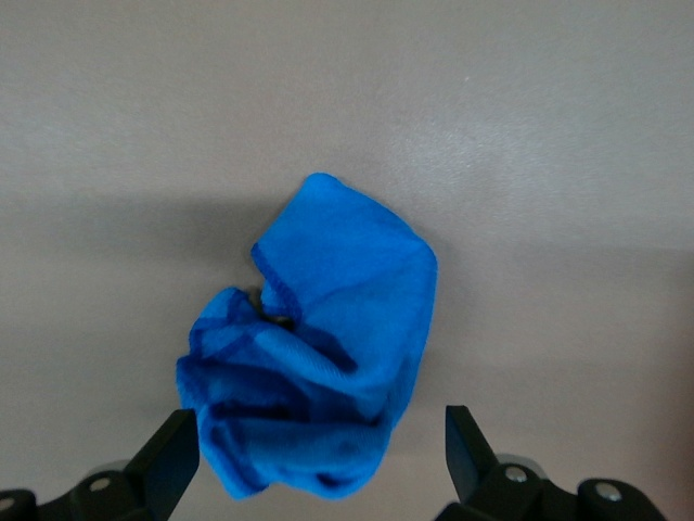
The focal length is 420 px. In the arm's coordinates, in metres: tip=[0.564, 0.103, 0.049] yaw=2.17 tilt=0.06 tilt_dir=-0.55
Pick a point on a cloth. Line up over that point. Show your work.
Cloth: pixel (326, 359)
Spot straight below the gripper: (322, 410)
Error right in the image ~ 0.001 m
Error up in the image ~ 0.017 m
Image right, in the arm's axes = (cos(yaw), sin(yaw)) = (cos(2.17), sin(2.17)) = (-0.564, 0.826)
Image up, in the arm's axes = (-sin(yaw), cos(yaw)) = (-0.826, -0.564)
Move = error right * image right + error up * image up = 0.001 * (-0.564, 0.826) + 0.017 * (-0.826, -0.564) = (-0.015, -0.009) m
New position = tip + move = (0.564, 0.103) + (-0.015, -0.009) = (0.549, 0.094) m
Length of the move = sqrt((-0.015)**2 + (-0.009)**2) = 0.017 m
Already lined up (within 0.02 m)? 0.017 < 0.02, so yes
